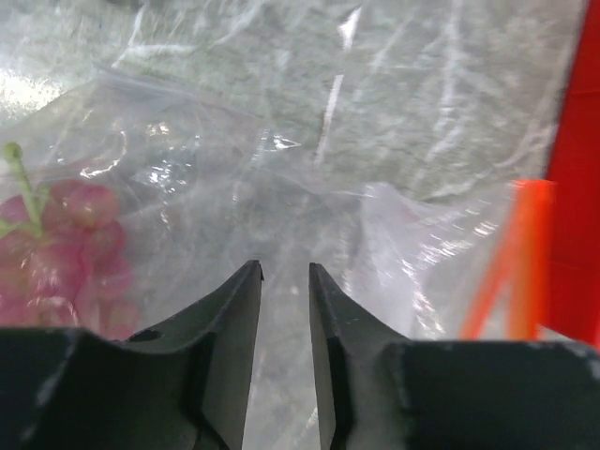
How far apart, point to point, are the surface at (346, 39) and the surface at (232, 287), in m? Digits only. 0.174
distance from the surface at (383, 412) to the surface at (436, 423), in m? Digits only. 0.009
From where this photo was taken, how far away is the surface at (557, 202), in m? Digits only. 0.320
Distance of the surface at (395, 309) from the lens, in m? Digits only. 0.274
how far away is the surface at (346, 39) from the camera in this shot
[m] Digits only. 0.216
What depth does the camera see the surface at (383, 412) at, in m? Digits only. 0.037
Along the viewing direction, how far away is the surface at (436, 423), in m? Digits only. 0.029
